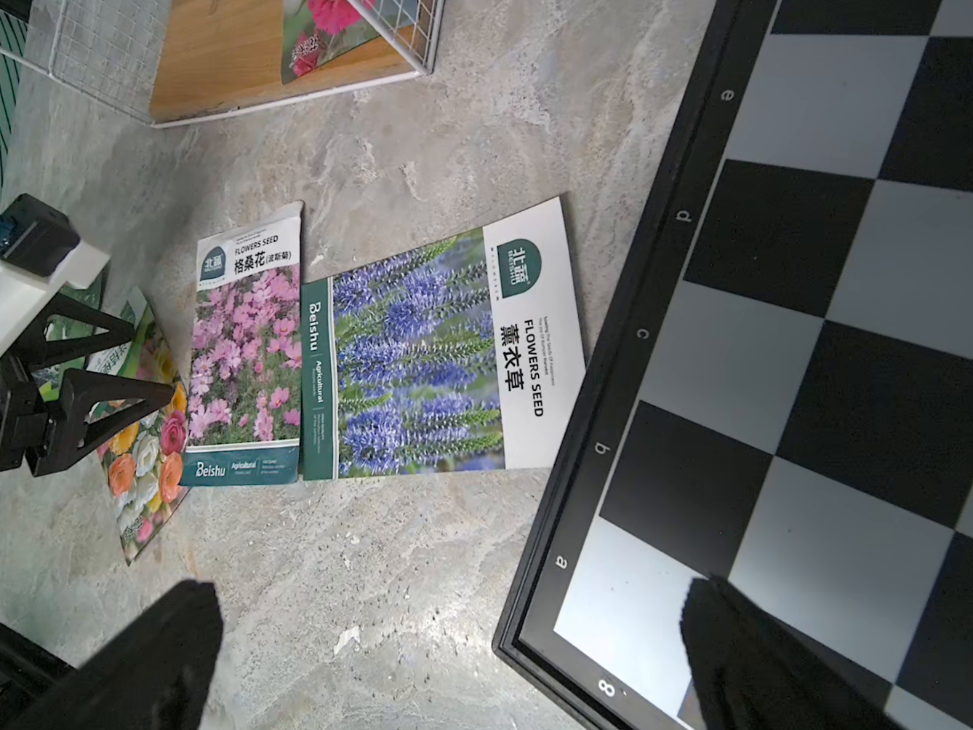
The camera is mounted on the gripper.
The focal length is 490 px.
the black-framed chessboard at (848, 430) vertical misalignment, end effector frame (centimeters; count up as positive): 0.2
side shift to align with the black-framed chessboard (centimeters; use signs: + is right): 11.3
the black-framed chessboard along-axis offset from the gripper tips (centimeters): 4.9
